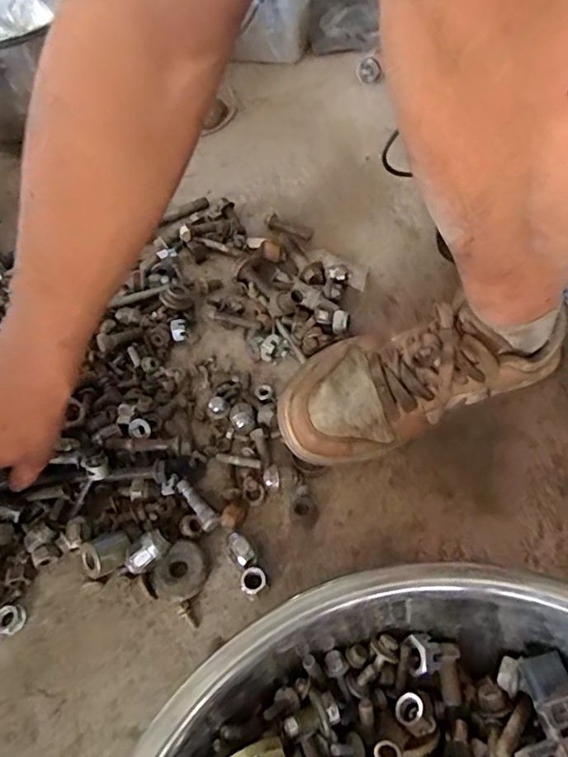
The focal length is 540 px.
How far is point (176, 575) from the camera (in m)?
0.401
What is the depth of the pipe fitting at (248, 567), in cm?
41.2
